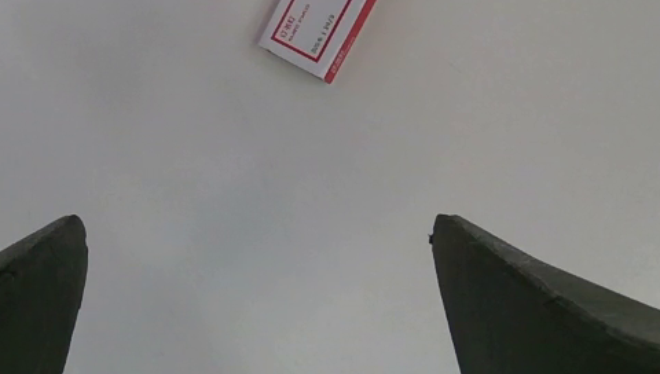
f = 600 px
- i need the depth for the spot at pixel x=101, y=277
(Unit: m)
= 0.310
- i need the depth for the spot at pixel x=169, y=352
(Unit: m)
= 0.301
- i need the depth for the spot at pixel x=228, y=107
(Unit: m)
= 0.294
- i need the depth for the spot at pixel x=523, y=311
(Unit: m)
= 0.104
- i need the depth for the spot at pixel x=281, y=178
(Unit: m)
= 0.288
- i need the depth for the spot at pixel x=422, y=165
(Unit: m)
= 0.273
